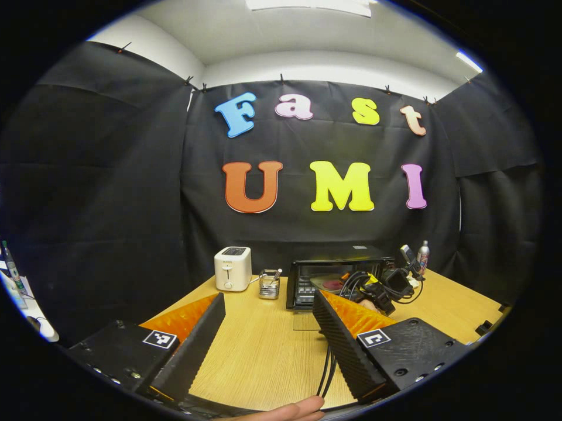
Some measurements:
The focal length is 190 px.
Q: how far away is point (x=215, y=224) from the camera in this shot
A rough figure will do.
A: 35 inches
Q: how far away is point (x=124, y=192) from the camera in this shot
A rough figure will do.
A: 22 inches
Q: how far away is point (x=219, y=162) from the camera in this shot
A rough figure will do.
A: 36 inches
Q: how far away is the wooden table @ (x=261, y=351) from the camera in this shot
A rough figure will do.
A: 11 inches
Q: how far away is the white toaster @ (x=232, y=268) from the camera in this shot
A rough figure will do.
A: 23 inches
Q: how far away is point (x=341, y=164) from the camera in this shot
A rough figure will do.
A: 36 inches
